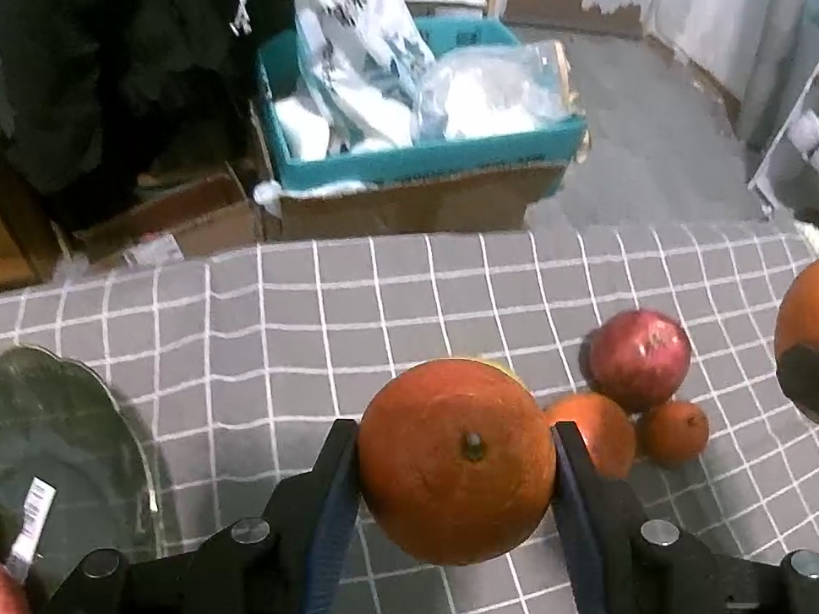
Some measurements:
gripper opening for the orange @ (457, 462) (cm): 4
depth order the tabletop @ (286, 321) vs the orange @ (457, 462) - farther: tabletop
range the tabletop @ (286, 321) to the orange @ (457, 462) (cm): 26
